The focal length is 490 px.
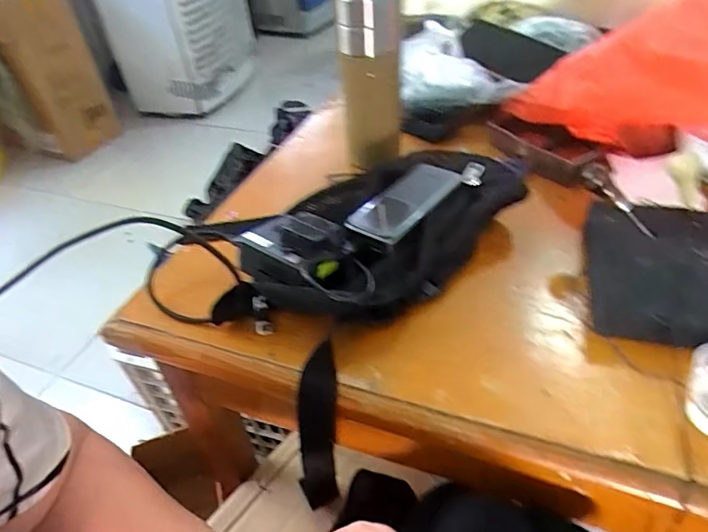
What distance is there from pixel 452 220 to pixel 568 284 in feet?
0.370

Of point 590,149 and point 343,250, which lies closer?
point 343,250

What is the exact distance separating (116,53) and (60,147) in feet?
1.682

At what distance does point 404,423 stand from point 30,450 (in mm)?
244

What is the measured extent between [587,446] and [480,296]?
0.467 ft

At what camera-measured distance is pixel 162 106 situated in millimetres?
2188

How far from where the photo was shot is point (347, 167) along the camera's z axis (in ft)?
1.860

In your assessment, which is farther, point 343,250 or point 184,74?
point 184,74

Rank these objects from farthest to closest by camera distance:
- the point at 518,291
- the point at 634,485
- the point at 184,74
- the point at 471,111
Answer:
1. the point at 184,74
2. the point at 471,111
3. the point at 518,291
4. the point at 634,485

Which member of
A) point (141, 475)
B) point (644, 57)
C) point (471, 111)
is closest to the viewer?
point (141, 475)

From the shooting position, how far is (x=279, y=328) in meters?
0.415

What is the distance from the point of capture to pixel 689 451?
0.312 meters

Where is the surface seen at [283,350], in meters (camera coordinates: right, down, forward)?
(-0.057, 0.068, 0.395)

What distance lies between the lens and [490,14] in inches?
27.27

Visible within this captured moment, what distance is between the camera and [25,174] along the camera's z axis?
1.949 meters

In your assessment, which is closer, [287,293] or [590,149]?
[287,293]

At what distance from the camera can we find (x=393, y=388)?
36.5 cm

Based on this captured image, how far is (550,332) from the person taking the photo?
15.12 inches

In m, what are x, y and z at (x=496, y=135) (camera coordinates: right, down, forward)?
(0.170, -0.156, 0.580)

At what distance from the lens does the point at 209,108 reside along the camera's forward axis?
2.103 metres

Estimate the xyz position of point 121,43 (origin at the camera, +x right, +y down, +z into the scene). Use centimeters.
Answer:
(-99.9, -95.4, 209.6)

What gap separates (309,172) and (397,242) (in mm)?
213

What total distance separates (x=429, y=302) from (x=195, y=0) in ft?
8.120
